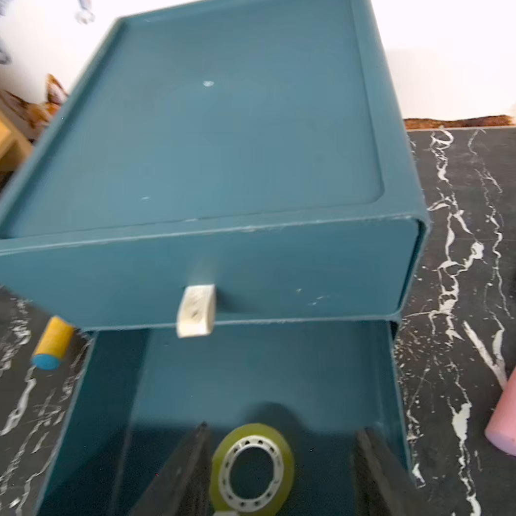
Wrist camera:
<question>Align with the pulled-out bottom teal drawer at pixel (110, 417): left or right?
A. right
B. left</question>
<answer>B</answer>
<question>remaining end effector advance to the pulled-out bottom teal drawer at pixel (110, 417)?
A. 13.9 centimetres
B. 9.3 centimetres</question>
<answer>B</answer>
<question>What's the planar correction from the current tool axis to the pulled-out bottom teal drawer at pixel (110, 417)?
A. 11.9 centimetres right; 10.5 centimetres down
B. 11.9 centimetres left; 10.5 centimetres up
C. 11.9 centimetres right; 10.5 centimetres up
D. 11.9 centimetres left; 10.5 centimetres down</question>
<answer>D</answer>
